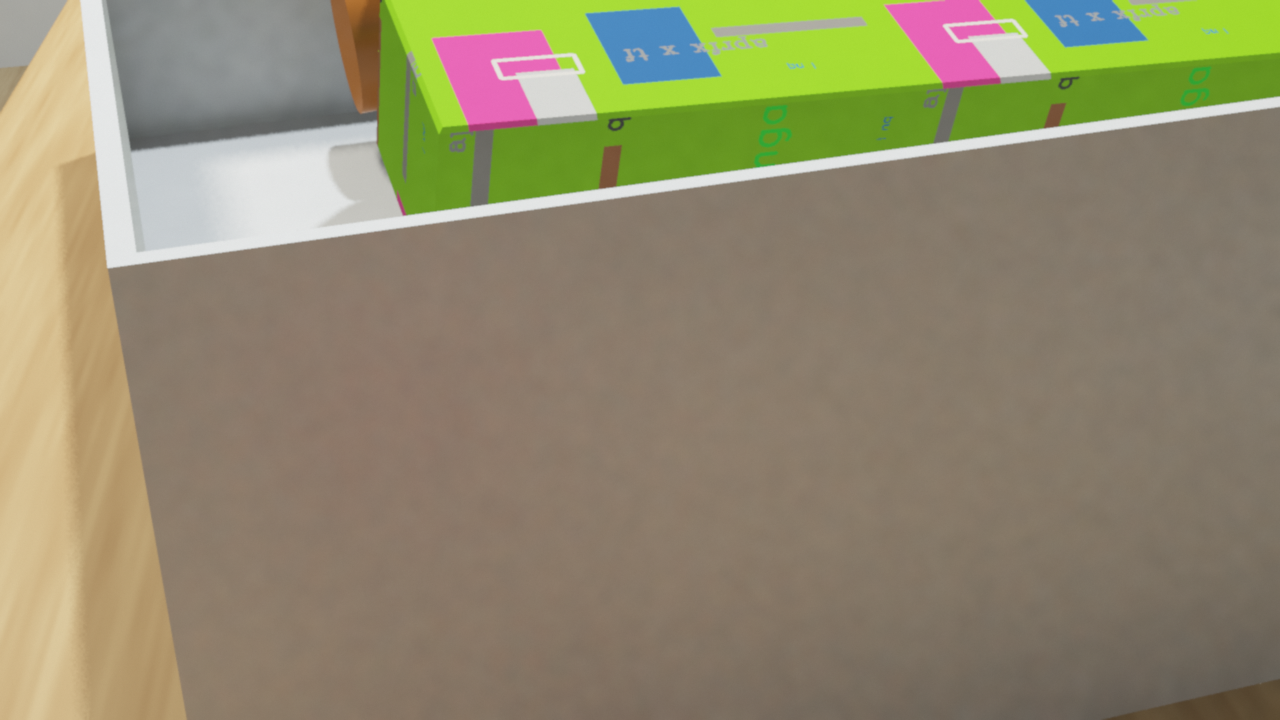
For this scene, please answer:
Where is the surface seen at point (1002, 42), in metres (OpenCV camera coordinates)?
(0.067, -0.059, 0.332)

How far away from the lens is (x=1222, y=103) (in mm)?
345

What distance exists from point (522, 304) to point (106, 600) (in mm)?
165

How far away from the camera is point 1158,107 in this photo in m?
0.34

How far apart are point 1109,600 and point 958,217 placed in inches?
3.48

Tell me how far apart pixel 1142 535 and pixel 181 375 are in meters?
0.17

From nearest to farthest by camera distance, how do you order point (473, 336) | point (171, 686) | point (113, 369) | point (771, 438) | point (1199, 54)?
1. point (473, 336)
2. point (771, 438)
3. point (1199, 54)
4. point (171, 686)
5. point (113, 369)

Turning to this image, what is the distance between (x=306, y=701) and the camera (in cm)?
28.8

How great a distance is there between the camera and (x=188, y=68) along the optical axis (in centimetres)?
63.5

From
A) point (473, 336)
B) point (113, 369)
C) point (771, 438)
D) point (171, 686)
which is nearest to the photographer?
point (473, 336)

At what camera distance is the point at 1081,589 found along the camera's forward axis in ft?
1.07

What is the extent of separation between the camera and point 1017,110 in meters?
0.33

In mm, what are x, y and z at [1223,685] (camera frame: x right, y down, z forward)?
(113, 63, 349)

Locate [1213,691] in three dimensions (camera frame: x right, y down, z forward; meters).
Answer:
(0.111, 0.064, 0.349)

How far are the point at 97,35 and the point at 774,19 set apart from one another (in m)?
0.13

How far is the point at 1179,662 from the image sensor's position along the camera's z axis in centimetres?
34.3

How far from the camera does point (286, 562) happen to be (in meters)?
0.28

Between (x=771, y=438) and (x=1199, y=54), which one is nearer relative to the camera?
(x=771, y=438)

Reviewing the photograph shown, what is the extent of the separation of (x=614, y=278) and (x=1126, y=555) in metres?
0.12

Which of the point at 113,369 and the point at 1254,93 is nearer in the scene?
the point at 1254,93

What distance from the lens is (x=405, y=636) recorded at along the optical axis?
28.8 centimetres

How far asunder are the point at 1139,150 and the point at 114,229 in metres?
0.16

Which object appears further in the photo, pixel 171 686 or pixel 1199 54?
pixel 171 686
